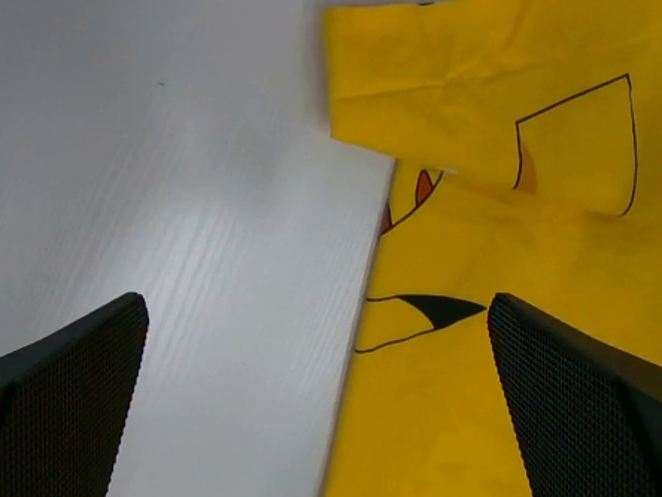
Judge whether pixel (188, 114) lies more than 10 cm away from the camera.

Yes

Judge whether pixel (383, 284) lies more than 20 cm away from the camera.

Yes

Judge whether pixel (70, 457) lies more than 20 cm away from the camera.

No

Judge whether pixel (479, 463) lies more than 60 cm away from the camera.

No

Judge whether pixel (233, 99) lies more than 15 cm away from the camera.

Yes

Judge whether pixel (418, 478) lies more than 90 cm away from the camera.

No

